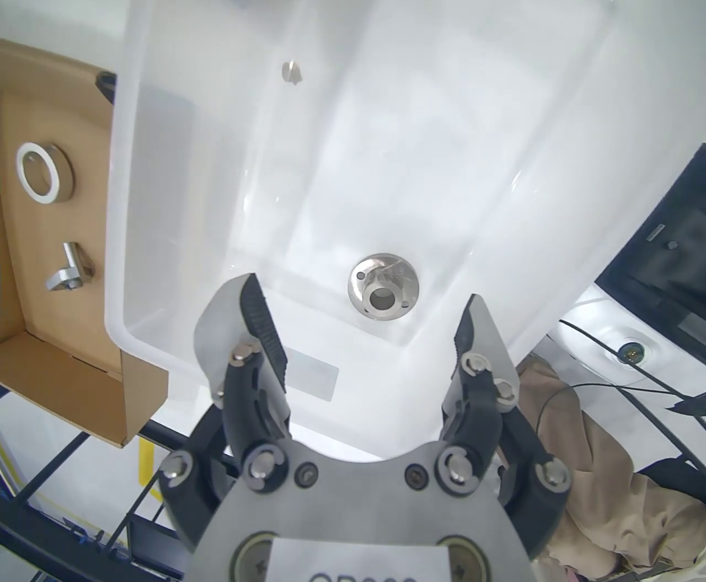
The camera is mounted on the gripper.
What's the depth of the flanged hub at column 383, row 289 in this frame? about 7.7 in
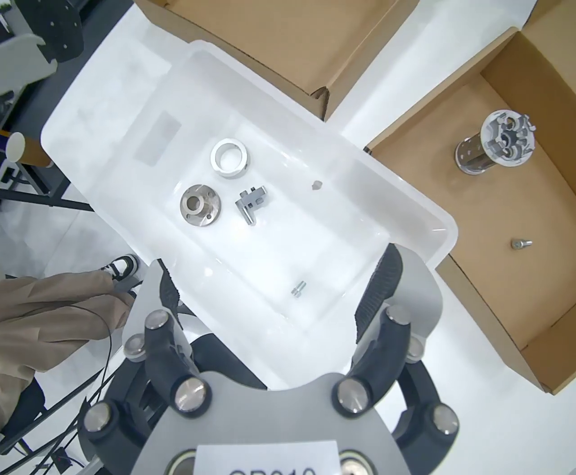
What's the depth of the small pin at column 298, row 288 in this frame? about 11.0 in
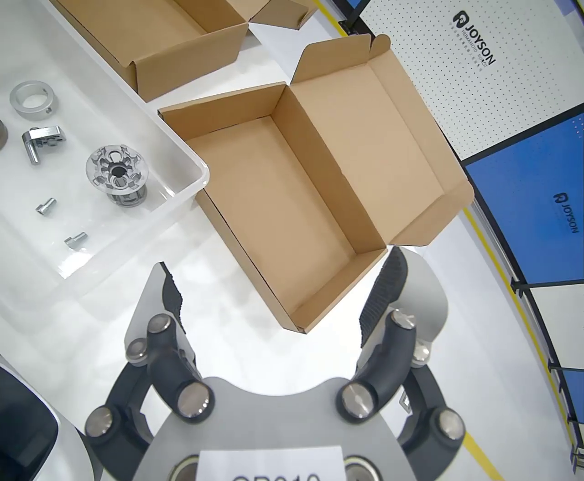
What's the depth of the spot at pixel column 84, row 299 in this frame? about 9.0 in
